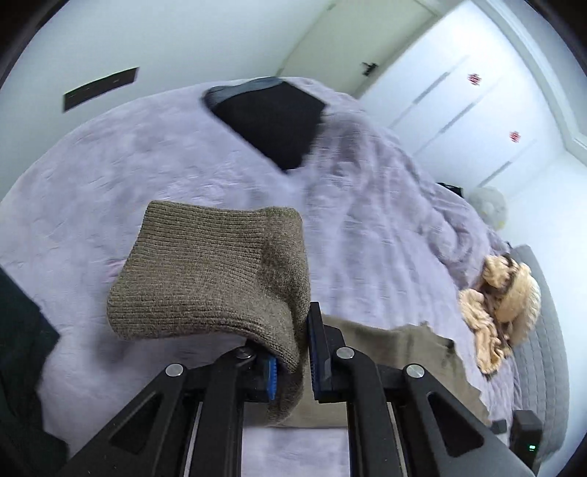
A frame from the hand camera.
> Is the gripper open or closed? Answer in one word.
Closed
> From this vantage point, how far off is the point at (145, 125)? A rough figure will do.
~20 centimetres
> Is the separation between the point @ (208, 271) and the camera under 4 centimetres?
no
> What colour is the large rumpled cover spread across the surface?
Pale lavender-grey
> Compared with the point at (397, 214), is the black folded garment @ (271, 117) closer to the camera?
yes
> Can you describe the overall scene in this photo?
A wide-angle wrist camera looks down on a rumpled bed-like surface with several pieces of fabric on it. The robot's gripper is holding up a piece of knitted fabric, while other cloth items lie around it. Pale walls and panels are visible in the background.
